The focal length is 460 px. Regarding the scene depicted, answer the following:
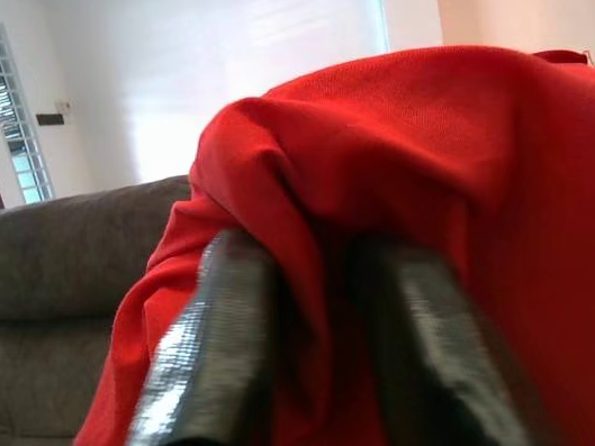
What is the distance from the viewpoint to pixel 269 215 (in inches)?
3.11

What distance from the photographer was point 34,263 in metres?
0.776

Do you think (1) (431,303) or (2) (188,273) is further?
(2) (188,273)

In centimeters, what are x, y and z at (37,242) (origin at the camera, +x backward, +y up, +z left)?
(-77.8, -3.3, 45.3)

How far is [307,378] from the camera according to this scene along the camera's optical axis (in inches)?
3.25

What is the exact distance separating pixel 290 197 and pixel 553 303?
0.053 meters

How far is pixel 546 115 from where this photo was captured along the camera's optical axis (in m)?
0.086

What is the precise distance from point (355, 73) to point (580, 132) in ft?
0.151

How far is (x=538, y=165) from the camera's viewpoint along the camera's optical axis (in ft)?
0.283

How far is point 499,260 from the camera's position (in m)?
0.088

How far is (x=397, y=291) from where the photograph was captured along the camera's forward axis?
2.71 inches

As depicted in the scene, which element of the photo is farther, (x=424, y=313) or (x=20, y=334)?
(x=20, y=334)

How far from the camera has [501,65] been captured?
90 millimetres

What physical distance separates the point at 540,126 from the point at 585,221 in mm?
19

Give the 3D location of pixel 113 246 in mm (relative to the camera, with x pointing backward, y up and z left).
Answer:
(-738, -38, 303)

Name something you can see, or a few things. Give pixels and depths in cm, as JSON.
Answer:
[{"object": "red pillow", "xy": [486, 226], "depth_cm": 8.7}]

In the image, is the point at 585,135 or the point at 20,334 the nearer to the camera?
the point at 585,135

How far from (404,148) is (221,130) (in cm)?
3.5
